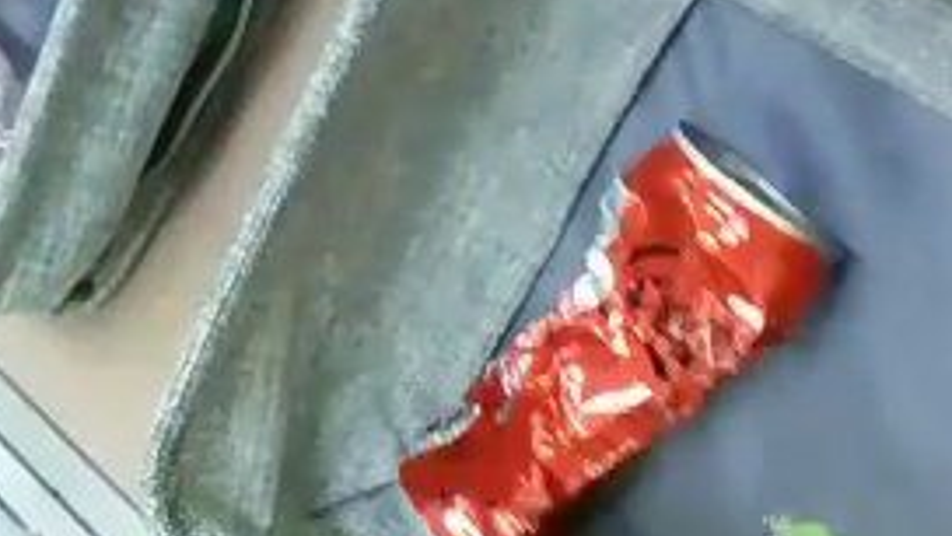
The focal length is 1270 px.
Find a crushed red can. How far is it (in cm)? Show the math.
Position in the image: (708, 268)
Endpoints: (431, 527), (773, 185)
Size in pixels = √((773 − 431)² + (527 − 185)²) = 484 px
Real size ≈ 11.8 cm
Distance from the camera = focal length × real size ÷ size in pixels = 1270 × 11.8 ÷ 484 = 31.0 cm
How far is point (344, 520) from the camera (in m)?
0.37
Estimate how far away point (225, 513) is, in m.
0.34
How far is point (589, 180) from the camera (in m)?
0.34
